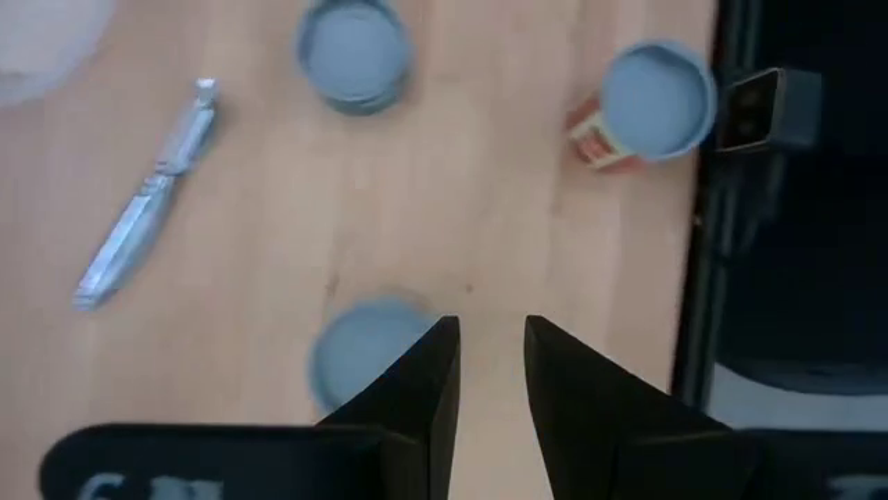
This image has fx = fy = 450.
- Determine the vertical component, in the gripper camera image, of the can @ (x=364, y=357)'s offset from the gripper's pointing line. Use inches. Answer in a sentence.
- In the tool frame, the up-or-down offset from the tool line to the can @ (x=364, y=357) is 2.5 inches down.
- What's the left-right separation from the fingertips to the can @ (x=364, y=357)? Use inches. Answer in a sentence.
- I need to move sideways to line up with the can @ (x=364, y=357), and the move is 2.0 inches to the left.
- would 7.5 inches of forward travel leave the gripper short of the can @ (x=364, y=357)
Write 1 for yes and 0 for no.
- 0
